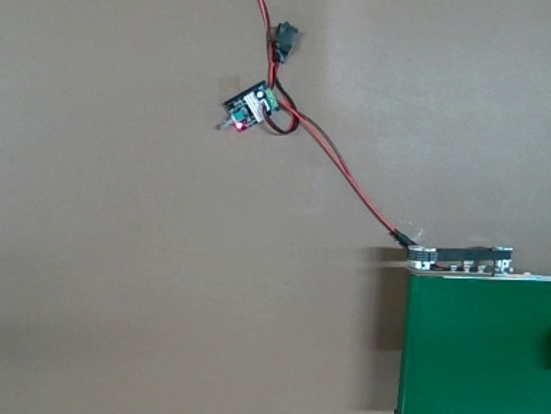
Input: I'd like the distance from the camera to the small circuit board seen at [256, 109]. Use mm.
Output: Roughly 578 millimetres
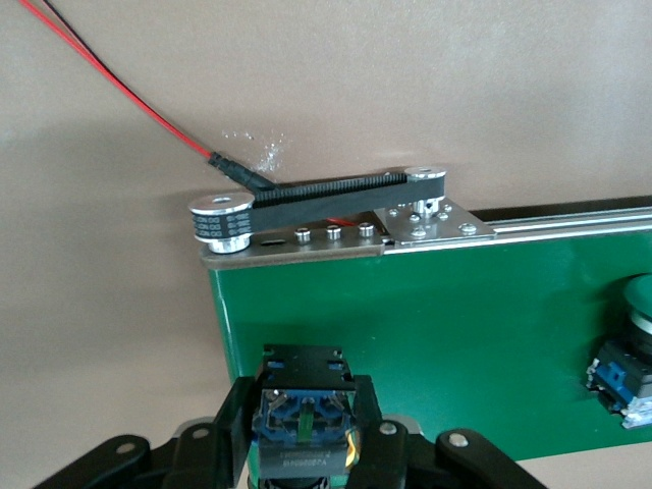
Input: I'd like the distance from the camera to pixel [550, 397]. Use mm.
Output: Roughly 225 millimetres
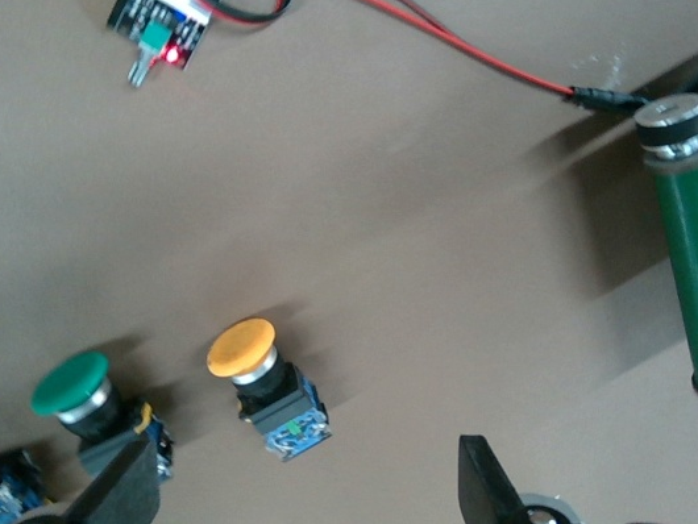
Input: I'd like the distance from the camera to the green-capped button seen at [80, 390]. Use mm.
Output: Roughly 246 millimetres
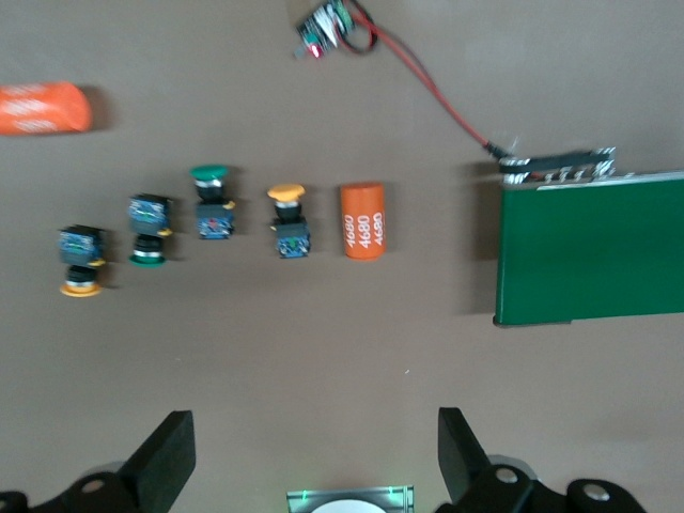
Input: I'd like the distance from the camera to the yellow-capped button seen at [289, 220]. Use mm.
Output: Roughly 452 millimetres
